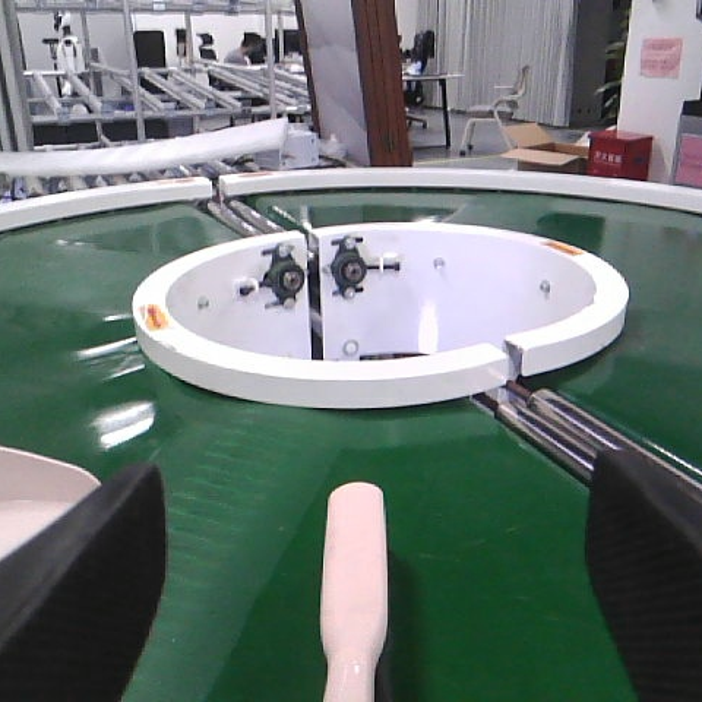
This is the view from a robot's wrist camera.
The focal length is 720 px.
how far forward must the claw go to be level with the broom
Answer: About 24.0 cm
To get my fingers lined up with the broom, which way and how far do I move sideways?
Answer: Left: 0.7 cm
